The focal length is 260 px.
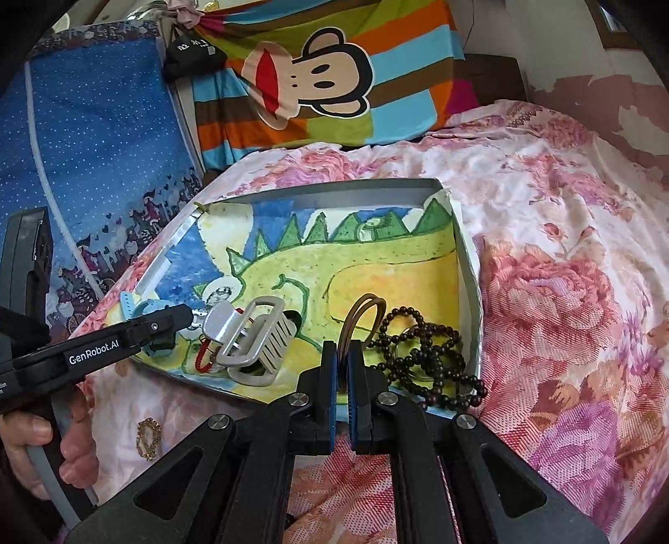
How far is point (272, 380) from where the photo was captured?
0.515 ft

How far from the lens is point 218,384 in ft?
0.49

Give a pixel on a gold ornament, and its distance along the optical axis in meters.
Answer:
[147, 433], 0.148 meters

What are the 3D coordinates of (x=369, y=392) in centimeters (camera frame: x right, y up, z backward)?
(1.2, -3.9, -8.4)

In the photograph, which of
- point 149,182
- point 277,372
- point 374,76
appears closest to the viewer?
point 277,372

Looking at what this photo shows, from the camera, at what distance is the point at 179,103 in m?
0.92

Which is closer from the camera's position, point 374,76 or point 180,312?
point 180,312

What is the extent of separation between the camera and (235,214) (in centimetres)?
34.1

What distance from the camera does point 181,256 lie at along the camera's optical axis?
1.001ft

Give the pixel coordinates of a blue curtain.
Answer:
(92, 146)

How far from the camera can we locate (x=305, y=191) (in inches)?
12.13

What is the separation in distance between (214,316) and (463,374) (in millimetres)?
162

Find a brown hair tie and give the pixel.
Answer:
[361, 312]

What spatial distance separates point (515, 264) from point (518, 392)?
0.13 m

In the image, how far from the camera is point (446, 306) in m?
0.18

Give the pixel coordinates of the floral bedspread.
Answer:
[564,313]

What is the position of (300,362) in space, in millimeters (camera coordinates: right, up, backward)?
(-26, -57, -178)

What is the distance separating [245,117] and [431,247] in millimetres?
1268

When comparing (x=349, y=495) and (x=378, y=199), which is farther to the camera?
(x=378, y=199)

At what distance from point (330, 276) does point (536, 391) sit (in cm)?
18.9

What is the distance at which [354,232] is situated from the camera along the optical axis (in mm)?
271
